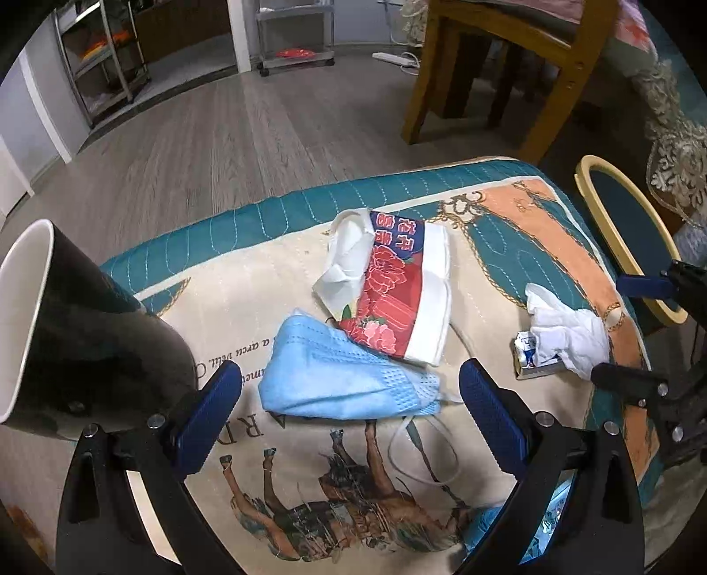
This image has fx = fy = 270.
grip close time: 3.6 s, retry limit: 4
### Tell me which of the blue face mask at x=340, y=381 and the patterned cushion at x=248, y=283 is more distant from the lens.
patterned cushion

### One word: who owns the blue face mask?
Unknown

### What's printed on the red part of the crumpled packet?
It has pink and red flowers printed on it, plus some lettering on a blue patch.

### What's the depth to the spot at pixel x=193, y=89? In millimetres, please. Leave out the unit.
904

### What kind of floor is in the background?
It's a grey wood-look plank floor.

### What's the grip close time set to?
The grip close time is 3.6 s.

